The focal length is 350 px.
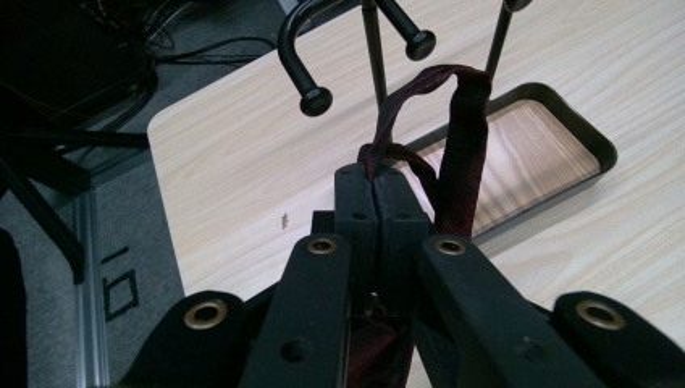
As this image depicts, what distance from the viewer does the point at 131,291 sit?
1.072 metres

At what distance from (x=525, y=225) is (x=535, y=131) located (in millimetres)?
84

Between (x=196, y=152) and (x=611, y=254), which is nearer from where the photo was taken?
(x=611, y=254)

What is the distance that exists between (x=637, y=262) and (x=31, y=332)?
4.933 feet

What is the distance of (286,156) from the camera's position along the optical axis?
1.192 feet

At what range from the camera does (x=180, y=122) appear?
1.379 ft

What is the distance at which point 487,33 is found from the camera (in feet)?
1.230

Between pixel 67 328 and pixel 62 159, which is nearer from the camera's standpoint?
pixel 67 328

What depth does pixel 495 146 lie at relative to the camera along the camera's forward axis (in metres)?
0.305

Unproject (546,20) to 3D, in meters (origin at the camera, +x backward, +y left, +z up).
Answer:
(-0.364, -0.214, 0.182)

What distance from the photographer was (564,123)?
298 mm

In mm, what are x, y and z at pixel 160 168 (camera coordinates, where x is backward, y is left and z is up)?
(-395, 206, 29)

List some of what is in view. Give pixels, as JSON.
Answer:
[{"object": "strap", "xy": [464, 136]}]

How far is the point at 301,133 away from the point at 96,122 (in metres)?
1.464

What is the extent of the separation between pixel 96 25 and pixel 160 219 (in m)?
0.731

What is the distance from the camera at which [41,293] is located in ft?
3.756

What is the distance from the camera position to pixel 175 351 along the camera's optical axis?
53 millimetres

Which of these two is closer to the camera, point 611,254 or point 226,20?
point 611,254
